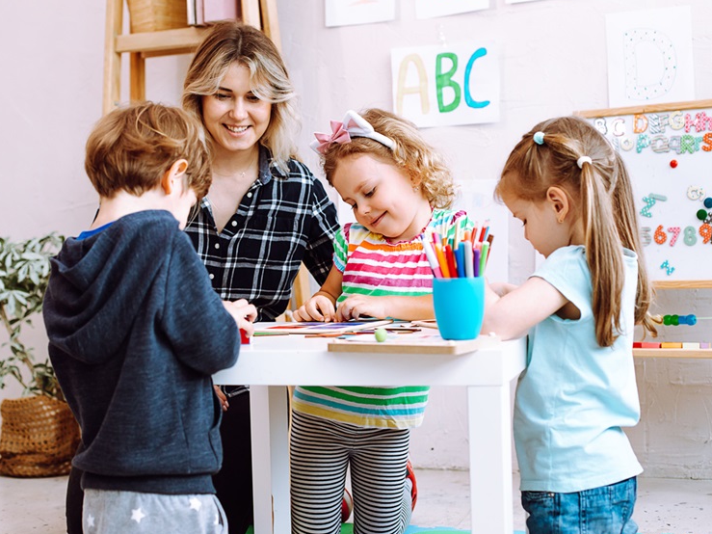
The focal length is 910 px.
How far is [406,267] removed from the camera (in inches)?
66.1

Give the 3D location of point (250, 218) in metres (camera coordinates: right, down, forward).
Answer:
(-0.22, -0.10, 1.93)

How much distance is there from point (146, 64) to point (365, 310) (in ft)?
5.65

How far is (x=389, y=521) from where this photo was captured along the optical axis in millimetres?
1796

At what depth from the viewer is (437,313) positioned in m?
1.12

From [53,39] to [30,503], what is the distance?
5.03 ft

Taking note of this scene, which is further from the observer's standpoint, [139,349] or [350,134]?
[350,134]

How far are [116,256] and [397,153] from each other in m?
0.71

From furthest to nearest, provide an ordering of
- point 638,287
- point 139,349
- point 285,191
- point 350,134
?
point 285,191, point 350,134, point 638,287, point 139,349

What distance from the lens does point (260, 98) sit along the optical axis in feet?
6.10

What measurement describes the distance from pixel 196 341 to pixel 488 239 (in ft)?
1.35

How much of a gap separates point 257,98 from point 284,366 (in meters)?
0.90

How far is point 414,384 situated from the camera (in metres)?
1.10

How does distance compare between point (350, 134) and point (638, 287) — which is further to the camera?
point (350, 134)

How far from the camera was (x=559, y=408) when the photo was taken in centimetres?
127

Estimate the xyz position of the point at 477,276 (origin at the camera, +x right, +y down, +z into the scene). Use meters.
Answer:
(0.15, 0.01, 1.14)

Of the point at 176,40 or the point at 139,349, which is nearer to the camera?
the point at 139,349

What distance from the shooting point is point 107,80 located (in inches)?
103

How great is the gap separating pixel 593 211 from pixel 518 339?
0.21 meters

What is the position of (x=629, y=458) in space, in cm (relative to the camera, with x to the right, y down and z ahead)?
(39, 27, 129)

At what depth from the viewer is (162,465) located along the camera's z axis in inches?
43.8

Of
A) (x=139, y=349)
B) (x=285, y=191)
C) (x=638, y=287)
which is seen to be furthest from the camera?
(x=285, y=191)

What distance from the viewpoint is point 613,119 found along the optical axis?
2359mm
